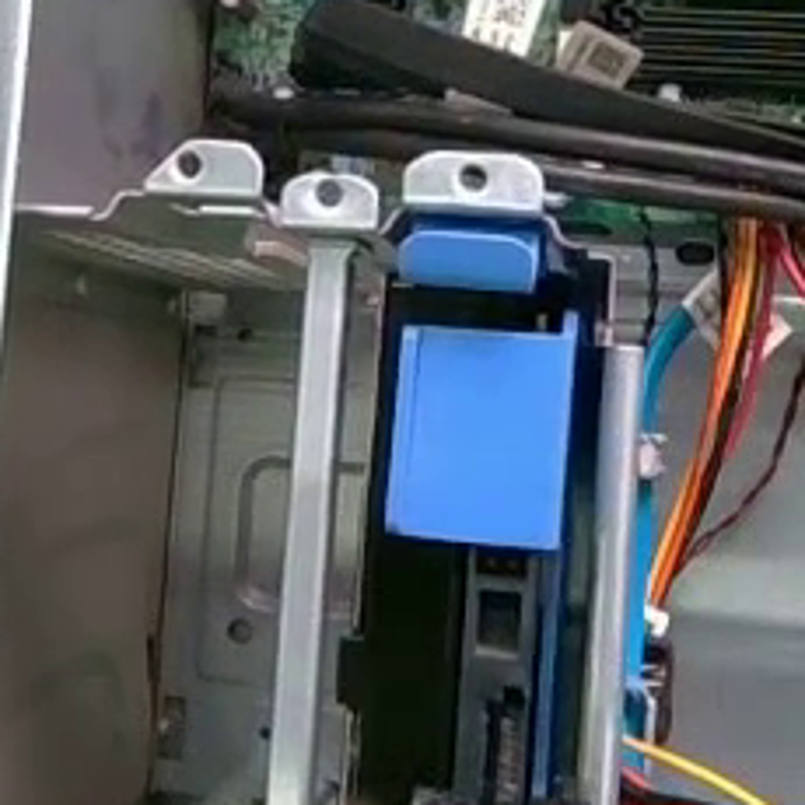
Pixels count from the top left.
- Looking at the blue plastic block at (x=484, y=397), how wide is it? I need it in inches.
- Approximately 0.9 inches
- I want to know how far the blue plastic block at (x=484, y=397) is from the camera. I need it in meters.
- Approximately 0.170 meters
